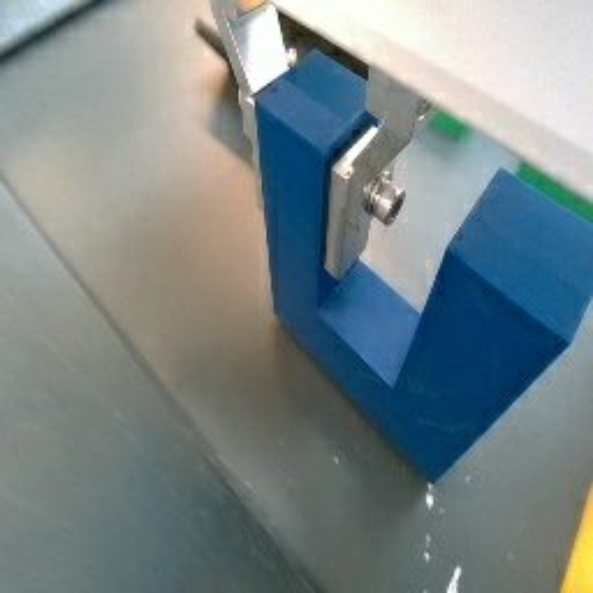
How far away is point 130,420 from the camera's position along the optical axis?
0.154 metres

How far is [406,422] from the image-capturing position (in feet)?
0.490

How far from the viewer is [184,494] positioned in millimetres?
142

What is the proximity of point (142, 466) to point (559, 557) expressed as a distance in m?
0.177

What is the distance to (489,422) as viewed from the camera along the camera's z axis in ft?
0.367

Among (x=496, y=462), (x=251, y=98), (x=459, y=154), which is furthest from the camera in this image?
(x=459, y=154)

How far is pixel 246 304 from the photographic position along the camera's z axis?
0.207 metres

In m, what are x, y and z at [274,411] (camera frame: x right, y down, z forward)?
(-0.008, 0.043, 0.181)

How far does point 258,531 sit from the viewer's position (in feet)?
0.500

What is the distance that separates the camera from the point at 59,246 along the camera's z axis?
0.738 ft

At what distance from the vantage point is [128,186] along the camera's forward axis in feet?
0.806

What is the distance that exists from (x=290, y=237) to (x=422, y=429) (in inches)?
3.05

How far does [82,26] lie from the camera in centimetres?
32.8

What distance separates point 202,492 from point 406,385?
0.088 m

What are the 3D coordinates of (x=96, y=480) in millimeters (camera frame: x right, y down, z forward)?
(-69, 49, 128)

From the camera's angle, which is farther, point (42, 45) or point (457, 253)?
point (42, 45)

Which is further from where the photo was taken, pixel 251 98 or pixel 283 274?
pixel 283 274

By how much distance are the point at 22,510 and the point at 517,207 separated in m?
0.158

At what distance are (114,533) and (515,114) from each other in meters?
0.140

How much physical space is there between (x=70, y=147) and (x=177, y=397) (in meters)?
0.176

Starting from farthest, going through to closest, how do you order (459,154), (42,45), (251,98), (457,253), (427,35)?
(42,45) → (459,154) → (251,98) → (457,253) → (427,35)

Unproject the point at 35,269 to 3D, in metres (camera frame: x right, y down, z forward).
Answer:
(-0.136, -0.011, 0.192)

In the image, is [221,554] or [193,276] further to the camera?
[193,276]
